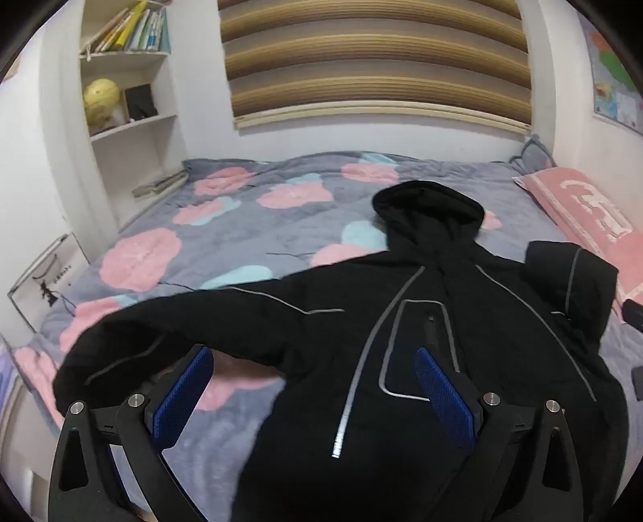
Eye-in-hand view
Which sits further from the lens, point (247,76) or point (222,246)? That would be point (247,76).
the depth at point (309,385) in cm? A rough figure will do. 26 cm.
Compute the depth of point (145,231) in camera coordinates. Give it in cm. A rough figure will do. Roughly 71 cm.
